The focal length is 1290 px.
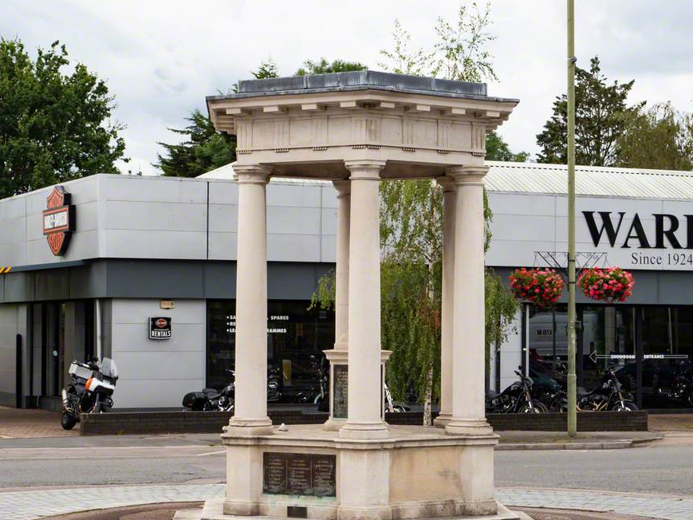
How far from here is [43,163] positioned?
4968 cm

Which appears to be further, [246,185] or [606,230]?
[606,230]

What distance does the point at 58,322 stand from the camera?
3461 cm

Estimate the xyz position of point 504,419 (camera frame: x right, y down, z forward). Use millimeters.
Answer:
(3506, 3550, 28464)

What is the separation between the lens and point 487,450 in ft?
44.8

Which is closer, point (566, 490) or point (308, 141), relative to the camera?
point (308, 141)

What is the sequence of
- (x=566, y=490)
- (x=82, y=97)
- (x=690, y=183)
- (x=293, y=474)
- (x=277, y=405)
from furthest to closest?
(x=82, y=97) > (x=690, y=183) > (x=277, y=405) > (x=566, y=490) > (x=293, y=474)

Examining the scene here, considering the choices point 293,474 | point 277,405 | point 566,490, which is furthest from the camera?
point 277,405

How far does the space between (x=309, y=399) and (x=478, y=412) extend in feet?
61.1

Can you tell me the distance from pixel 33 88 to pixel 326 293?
2760 centimetres

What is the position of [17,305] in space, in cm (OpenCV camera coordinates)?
(-960, 131, 3750)

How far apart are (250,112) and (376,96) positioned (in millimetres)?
1429

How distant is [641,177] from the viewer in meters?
40.1

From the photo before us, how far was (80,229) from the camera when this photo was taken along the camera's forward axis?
31055 millimetres

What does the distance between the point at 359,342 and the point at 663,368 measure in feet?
78.0

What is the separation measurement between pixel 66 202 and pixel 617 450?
14.5 meters

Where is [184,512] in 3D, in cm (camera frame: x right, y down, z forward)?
(-180, 281, 1425)

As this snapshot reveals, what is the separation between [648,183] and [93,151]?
2395cm

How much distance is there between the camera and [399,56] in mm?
26144

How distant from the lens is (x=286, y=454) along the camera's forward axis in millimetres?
13325

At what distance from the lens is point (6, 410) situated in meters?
35.3

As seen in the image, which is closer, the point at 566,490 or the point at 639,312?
the point at 566,490

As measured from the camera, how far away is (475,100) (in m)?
13.6
